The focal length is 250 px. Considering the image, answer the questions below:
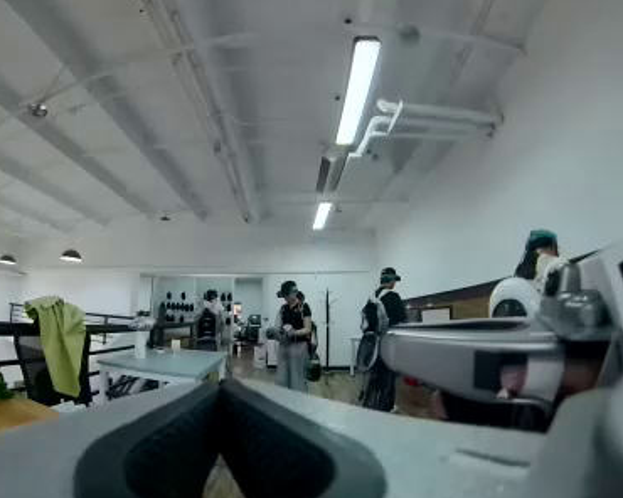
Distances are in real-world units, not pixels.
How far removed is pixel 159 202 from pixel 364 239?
476.6 cm

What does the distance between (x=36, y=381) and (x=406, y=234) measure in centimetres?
520.1

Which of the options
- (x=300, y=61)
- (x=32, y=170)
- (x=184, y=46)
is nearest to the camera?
(x=184, y=46)

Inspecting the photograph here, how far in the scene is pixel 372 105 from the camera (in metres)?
2.49

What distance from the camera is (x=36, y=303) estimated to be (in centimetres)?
82.7

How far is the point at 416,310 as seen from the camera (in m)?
3.62

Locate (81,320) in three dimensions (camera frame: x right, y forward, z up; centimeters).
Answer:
(-131.6, 105.7, -43.6)

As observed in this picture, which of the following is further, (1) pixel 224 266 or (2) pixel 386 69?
(1) pixel 224 266

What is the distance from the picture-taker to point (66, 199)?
12.162 ft

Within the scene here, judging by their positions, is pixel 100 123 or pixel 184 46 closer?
pixel 184 46

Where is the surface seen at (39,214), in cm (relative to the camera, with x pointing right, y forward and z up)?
(-615.1, 369.5, 93.2)

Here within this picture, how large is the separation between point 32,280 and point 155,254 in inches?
138.33

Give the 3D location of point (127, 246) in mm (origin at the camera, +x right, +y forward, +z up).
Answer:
(-4258, 4923, 95)

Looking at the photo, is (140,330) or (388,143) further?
(388,143)

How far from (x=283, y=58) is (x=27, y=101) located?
3.20 metres

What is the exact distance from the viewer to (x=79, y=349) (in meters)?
0.99

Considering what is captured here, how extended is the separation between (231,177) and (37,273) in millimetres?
5684

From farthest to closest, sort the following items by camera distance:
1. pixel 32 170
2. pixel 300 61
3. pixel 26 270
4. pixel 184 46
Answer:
pixel 26 270, pixel 32 170, pixel 300 61, pixel 184 46

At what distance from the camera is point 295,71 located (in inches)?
92.13

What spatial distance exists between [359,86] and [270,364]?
5.17 metres

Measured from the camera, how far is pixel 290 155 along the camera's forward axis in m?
3.73

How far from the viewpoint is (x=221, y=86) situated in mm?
2265

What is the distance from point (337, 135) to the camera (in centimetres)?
257.9
